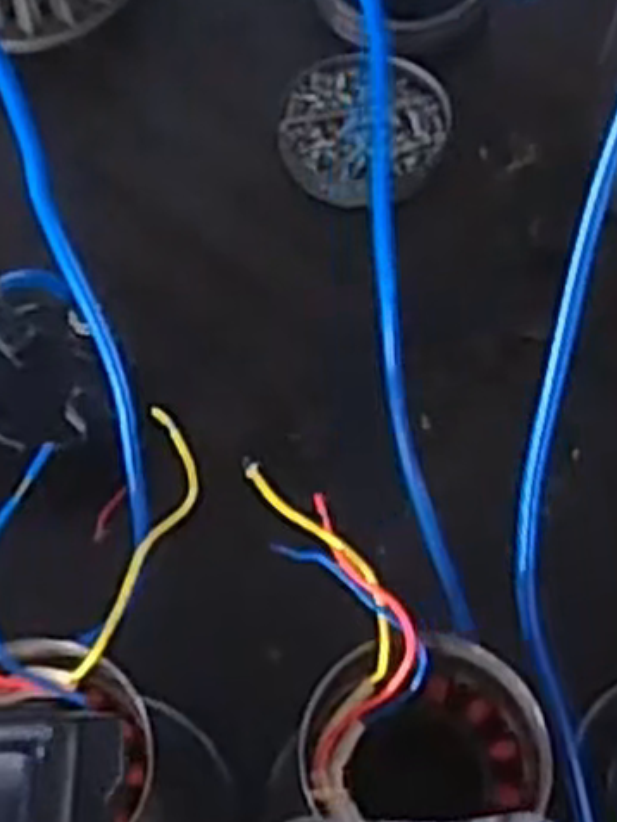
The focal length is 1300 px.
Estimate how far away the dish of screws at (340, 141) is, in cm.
82.8
